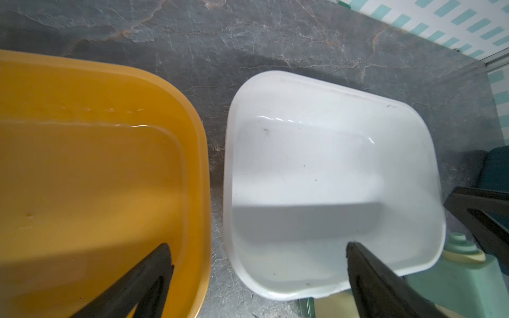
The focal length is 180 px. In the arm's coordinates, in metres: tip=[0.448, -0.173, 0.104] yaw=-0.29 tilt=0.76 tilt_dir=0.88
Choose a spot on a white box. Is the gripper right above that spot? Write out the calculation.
White box: pixel (316, 165)
Where the gripper would land: (225, 228)
Gap right in the picture ≈ 0.111 m
Gap up in the picture ≈ 0.065 m
Picture right, in the arm's axes = (cos(yaw), sin(yaw)) = (cos(-0.29), sin(-0.29)) = (0.958, -0.286)
Picture up, in the arm's axes = (-sin(yaw), cos(yaw)) = (0.286, 0.958)
Move = gap right × picture right + gap up × picture up = 0.111 × (0.958, -0.286) + 0.065 × (0.286, 0.958) = (0.125, 0.031) m
Target = tip + move = (0.448, -0.173) + (0.125, 0.031) = (0.573, -0.142) m
Length of the move = √(0.125² + 0.031²) = 0.129 m
Lined up (within 0.02 m)? 0.129 ≥ 0.02, so no
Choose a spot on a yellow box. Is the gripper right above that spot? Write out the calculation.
Yellow box: pixel (96, 165)
Where the gripper would land: (225, 228)
Gap right in the picture ≈ -0.111 m
Gap up in the picture ≈ 0.053 m
Picture right, in the arm's axes = (cos(yaw), sin(yaw)) = (cos(-0.29), sin(-0.29)) = (0.958, -0.286)
Picture up, in the arm's axes = (-sin(yaw), cos(yaw)) = (0.286, 0.958)
Move = gap right × picture right + gap up × picture up = -0.111 × (0.958, -0.286) + 0.053 × (0.286, 0.958) = (-0.091, 0.083) m
Target = tip + move = (0.448, -0.173) + (-0.091, 0.083) = (0.357, -0.090) m
Length of the move = √((-0.091)² + 0.083²) = 0.123 m
Lined up (within 0.02 m)? 0.123 ≥ 0.02, so no
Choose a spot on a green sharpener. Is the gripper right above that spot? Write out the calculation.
Green sharpener: pixel (454, 286)
Where the gripper would land: (225, 228)
Gap right in the picture ≈ 0.245 m
Gap up in the picture ≈ -0.062 m
Picture right, in the arm's axes = (cos(yaw), sin(yaw)) = (cos(-0.29), sin(-0.29)) = (0.958, -0.286)
Picture up, in the arm's axes = (-sin(yaw), cos(yaw)) = (0.286, 0.958)
Move = gap right × picture right + gap up × picture up = 0.245 × (0.958, -0.286) + (-0.062) × (0.286, 0.958) = (0.217, -0.129) m
Target = tip + move = (0.448, -0.173) + (0.217, -0.129) = (0.665, -0.302) m
Length of the move = √(0.217² + (-0.129)²) = 0.252 m
Lined up (within 0.02 m)? 0.252 ≥ 0.02, so no
